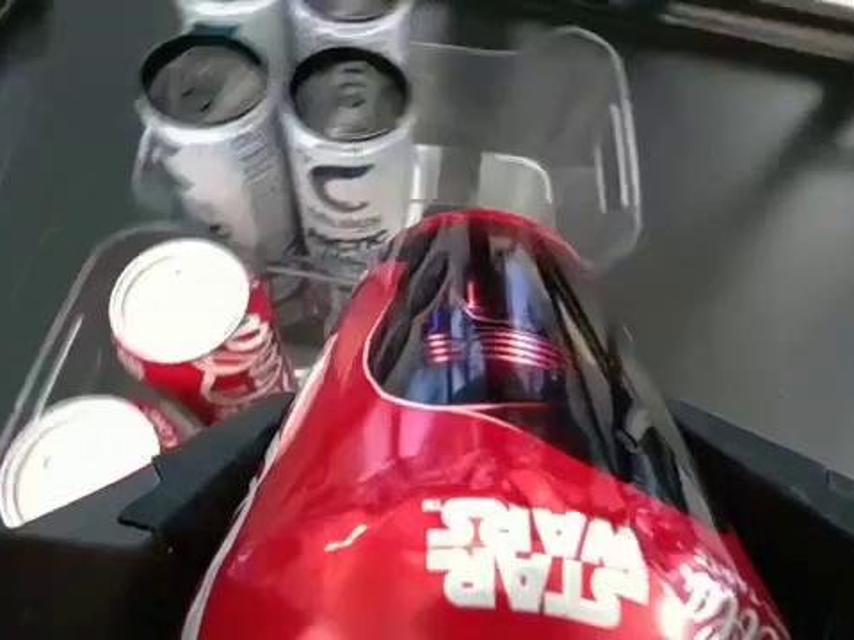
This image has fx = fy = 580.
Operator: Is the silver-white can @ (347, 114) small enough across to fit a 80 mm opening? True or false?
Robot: true
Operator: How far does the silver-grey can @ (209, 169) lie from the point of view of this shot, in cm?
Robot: Estimated at 25.2 cm.
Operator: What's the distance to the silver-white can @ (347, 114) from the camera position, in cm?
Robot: Roughly 24.4 cm from the viewpoint.
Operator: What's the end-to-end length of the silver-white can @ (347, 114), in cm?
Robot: around 10.5 cm
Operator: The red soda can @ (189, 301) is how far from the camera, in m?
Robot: It's roughly 0.234 m from the lens.
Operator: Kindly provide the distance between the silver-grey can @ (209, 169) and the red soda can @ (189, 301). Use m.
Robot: approx 0.061 m
